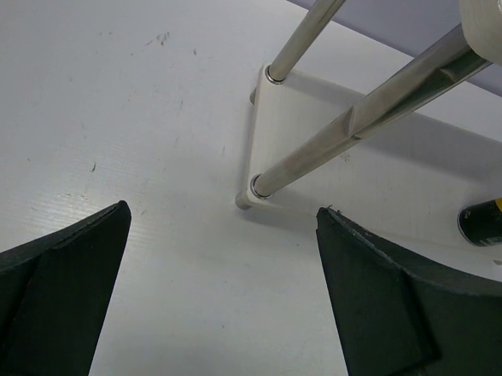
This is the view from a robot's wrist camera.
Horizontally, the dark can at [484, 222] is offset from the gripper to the right.
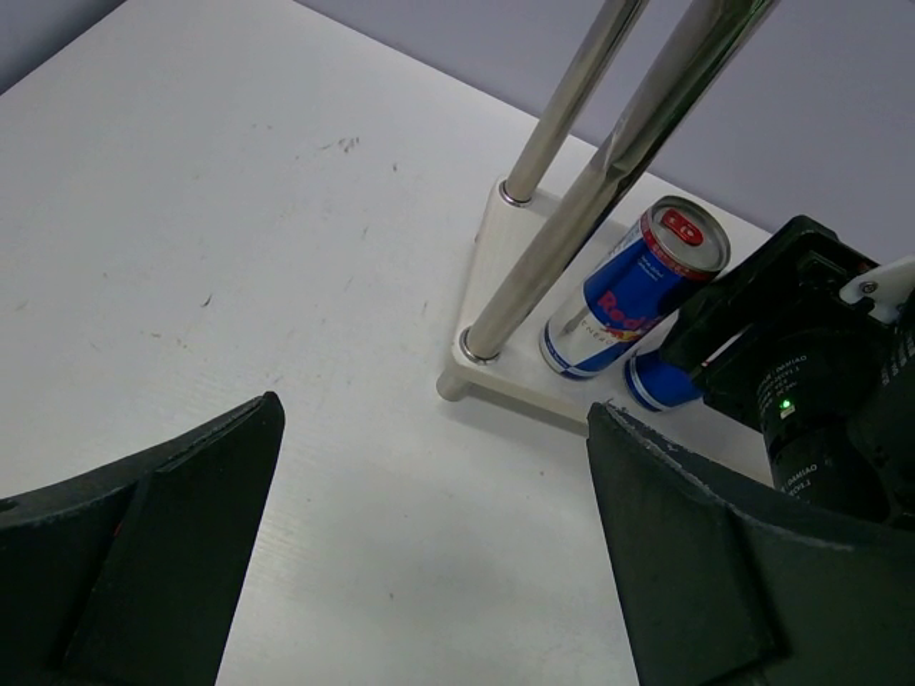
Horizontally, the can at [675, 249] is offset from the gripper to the right.
